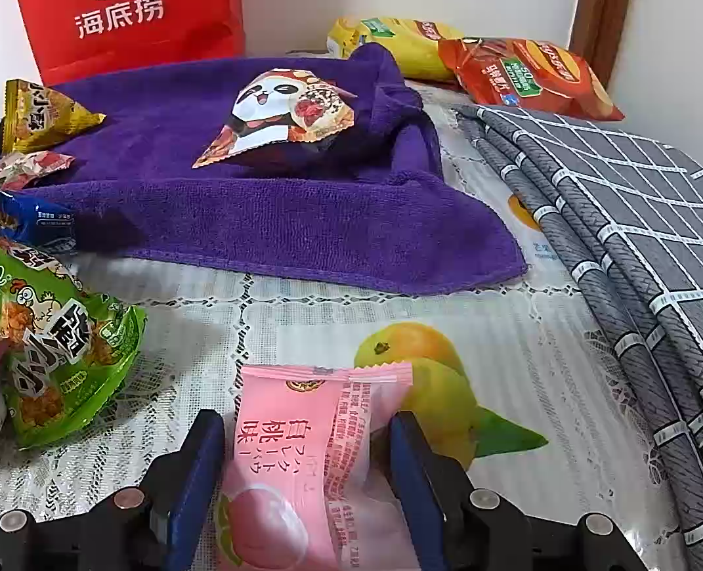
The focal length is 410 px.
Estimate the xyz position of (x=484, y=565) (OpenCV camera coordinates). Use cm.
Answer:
(2.5, 4.7, 5.4)

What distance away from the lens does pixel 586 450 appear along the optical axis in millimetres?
118

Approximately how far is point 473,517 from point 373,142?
17.5cm

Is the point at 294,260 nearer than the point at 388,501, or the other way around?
the point at 388,501

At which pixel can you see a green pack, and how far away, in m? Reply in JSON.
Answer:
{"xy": [59, 345], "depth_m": 0.098}

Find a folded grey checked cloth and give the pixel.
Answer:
(690, 279)

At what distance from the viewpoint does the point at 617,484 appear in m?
0.108

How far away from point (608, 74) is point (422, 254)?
54.4 cm

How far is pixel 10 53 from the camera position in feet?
1.092

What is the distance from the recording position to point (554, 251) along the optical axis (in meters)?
0.192

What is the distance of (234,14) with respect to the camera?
33.0 centimetres

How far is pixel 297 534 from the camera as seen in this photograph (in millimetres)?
80

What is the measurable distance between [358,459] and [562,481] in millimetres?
75

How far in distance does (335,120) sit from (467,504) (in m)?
0.155

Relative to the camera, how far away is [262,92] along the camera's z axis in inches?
7.29

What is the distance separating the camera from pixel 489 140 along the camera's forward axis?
0.812ft

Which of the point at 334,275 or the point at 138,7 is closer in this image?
the point at 334,275

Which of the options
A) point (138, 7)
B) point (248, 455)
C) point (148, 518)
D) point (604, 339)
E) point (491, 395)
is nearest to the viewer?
point (148, 518)

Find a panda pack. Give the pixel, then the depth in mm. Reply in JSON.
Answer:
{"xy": [289, 118], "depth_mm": 176}

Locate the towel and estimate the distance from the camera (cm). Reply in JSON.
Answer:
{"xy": [296, 214], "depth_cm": 14.8}

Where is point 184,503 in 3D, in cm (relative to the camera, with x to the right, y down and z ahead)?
(-3.2, 4.3, 6.6)

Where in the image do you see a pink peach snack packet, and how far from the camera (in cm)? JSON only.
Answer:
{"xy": [315, 482], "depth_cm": 8.6}
